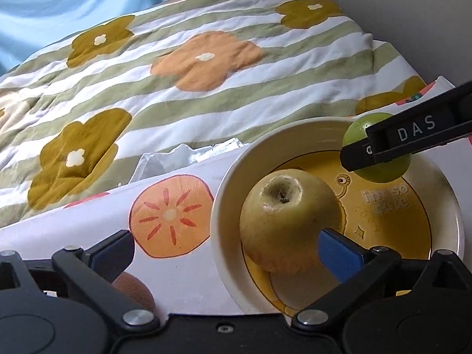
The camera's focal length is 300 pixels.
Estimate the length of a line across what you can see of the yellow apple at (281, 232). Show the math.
Real span ≈ 7.1 cm
Edges: (260, 267), (316, 176)
Apparent span = √((316 - 260)² + (267 - 176)²) = 107 px
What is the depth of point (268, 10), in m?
0.883
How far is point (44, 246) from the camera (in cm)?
25.4
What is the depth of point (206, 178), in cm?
27.9
